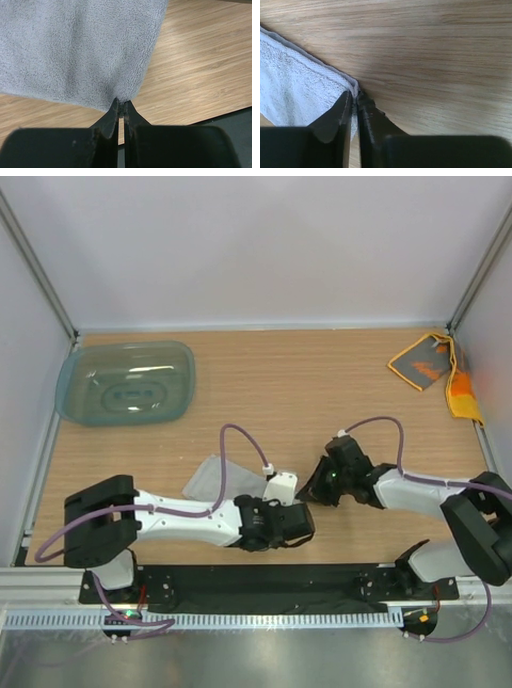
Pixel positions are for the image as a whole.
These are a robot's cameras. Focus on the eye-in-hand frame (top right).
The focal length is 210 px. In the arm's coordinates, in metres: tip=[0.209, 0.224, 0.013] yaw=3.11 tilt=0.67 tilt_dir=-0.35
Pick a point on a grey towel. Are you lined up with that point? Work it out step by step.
Grey towel: pixel (265, 73)
Where the gripper would land if lowered vertically: (358, 93)
Error right in the image ≈ -0.115 m
Error up in the image ≈ -0.035 m, after correcting for the viewing angle (in raw pixels, the point is above the landing spot)
Image right, in the arm's axes = (cos(yaw), sin(yaw)) = (cos(3.11), sin(3.11)) = (-1.000, 0.032)
Image up, in the arm's axes = (-sin(yaw), cos(yaw)) = (-0.032, -1.000)
Move = error right × image right + error up × image up = -0.115 × (-1.000, 0.032) + (-0.035) × (-0.032, -1.000) = (0.116, 0.031) m
Goal = tip + move = (0.209, 0.224) + (0.116, 0.031) = (0.325, 0.255) m
Distance to move = √(0.116² + 0.031²) = 0.120 m
Lined up (within 0.02 m)? 0.120 ≥ 0.02, so no
